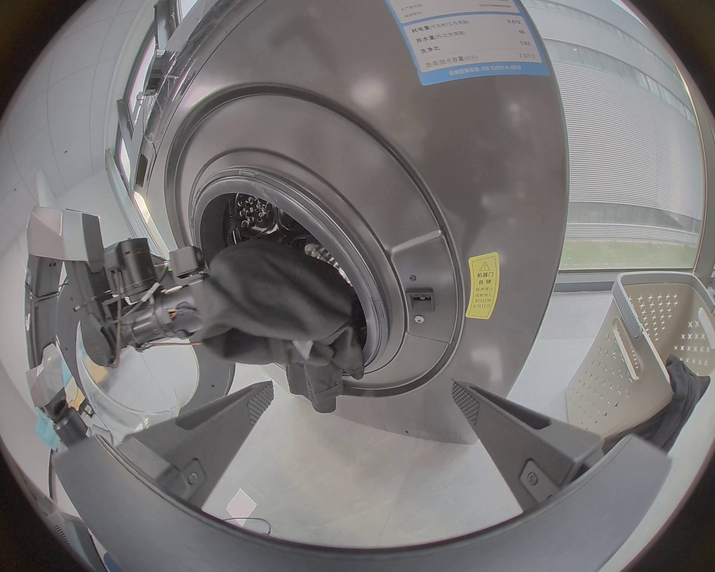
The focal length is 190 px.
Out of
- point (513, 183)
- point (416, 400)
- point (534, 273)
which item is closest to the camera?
point (513, 183)

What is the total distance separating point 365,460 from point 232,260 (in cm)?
55.3

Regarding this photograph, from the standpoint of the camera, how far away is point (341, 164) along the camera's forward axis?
0.369ft

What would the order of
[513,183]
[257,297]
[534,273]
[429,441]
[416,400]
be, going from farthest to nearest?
[429,441], [416,400], [257,297], [534,273], [513,183]

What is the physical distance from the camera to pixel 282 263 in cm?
17.8

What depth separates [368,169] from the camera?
0.353 feet

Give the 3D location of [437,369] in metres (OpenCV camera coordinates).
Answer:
(0.087, 0.092, 0.194)

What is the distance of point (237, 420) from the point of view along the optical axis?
0.062 metres

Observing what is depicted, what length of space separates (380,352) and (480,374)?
0.114 m

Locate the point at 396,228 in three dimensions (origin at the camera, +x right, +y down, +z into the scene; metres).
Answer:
(0.026, -0.038, 0.127)

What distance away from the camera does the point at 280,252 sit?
18.5 centimetres

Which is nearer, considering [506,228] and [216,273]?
[506,228]

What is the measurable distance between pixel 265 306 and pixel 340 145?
0.459ft

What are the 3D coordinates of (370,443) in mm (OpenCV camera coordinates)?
(34, 428, 433)

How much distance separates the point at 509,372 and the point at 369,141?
233 millimetres

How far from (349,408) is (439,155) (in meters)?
0.490

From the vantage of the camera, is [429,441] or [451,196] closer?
[451,196]

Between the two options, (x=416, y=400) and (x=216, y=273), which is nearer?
(x=216, y=273)

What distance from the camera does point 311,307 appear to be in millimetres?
175

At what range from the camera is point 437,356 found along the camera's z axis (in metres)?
0.184

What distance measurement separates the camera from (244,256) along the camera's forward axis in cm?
17.0

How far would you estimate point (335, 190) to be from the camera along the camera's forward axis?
12.9cm
